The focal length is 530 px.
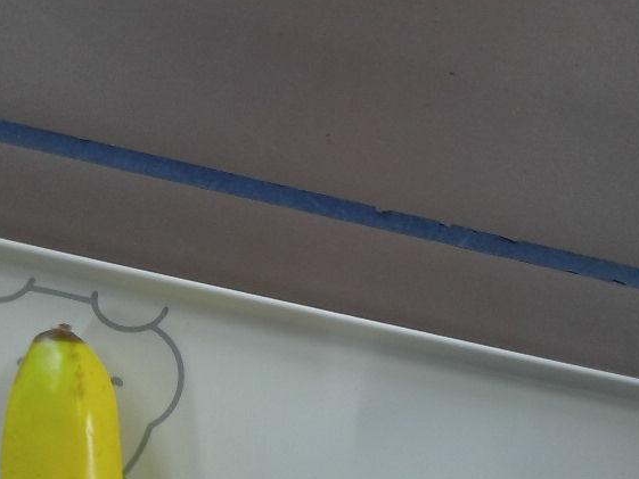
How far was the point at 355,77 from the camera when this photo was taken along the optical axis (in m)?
0.257

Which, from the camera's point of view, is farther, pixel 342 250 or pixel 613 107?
pixel 613 107

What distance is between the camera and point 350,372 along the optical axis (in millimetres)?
224

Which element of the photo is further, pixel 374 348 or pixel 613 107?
pixel 613 107

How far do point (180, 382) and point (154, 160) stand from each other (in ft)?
0.318

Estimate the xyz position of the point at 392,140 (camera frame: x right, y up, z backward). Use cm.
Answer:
(3.5, 4.7, -25.1)

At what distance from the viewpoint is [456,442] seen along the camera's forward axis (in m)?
0.223

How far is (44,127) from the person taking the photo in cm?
23.4

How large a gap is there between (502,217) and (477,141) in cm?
3.9

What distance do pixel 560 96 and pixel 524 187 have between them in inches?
2.15

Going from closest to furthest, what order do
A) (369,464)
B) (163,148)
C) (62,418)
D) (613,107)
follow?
(62,418) → (369,464) → (163,148) → (613,107)

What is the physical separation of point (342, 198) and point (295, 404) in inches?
3.64

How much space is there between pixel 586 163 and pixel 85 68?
24.1 centimetres

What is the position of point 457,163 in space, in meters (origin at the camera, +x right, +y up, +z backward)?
(0.066, 0.036, -0.252)

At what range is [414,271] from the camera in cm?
23.8

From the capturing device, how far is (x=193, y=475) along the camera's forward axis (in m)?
0.208

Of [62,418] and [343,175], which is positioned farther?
[343,175]

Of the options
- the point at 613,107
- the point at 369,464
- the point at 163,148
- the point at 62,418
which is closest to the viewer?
the point at 62,418

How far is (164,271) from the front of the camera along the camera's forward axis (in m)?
0.226

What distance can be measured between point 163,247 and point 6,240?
0.061 meters

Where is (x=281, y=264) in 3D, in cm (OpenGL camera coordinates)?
(-1.6, -1.1, -23.2)

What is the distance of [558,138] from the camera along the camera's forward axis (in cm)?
26.2

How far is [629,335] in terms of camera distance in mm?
243
